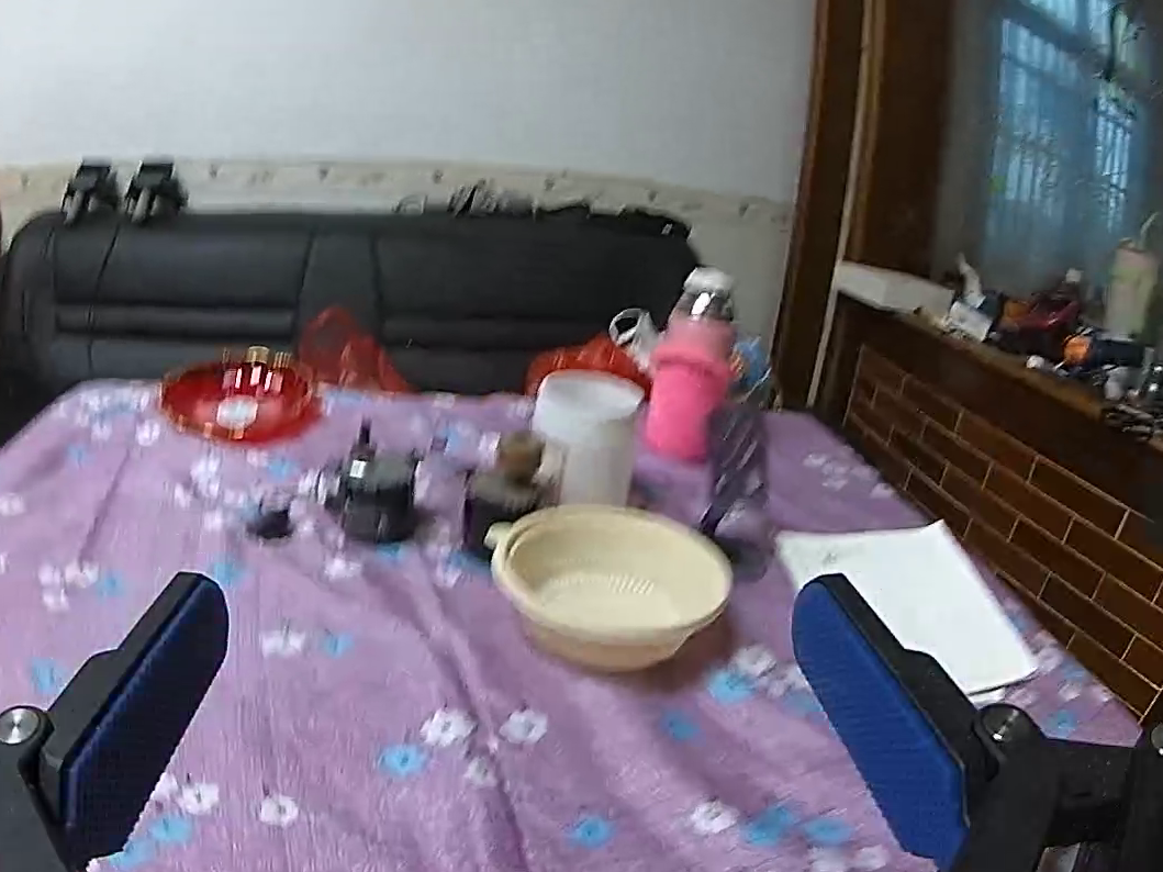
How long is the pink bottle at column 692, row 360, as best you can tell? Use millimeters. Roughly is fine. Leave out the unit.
187
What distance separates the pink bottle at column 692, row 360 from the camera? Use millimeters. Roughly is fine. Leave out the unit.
626
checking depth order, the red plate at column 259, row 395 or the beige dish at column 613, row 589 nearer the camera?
beige dish
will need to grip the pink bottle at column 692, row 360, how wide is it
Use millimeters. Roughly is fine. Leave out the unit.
79
